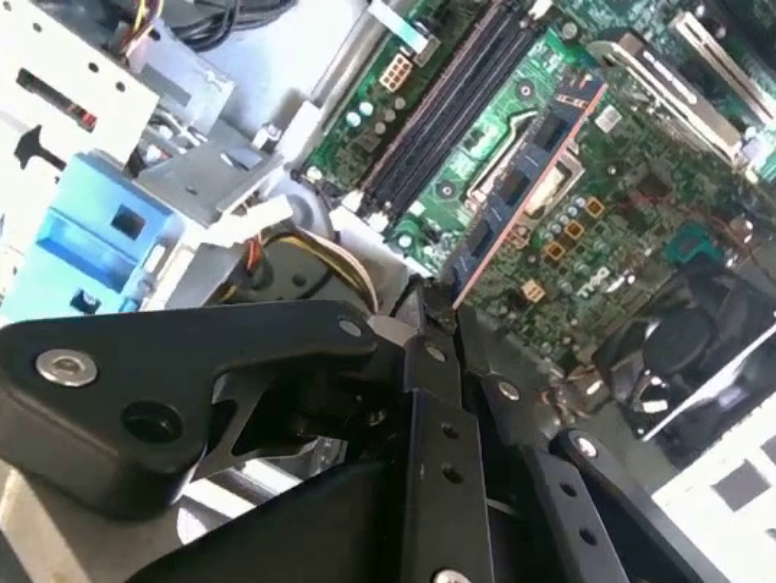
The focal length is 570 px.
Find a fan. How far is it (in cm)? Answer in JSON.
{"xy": [693, 354], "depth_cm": 29.4}
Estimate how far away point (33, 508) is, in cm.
6.4
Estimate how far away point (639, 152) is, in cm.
35.9
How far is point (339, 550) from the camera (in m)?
0.069
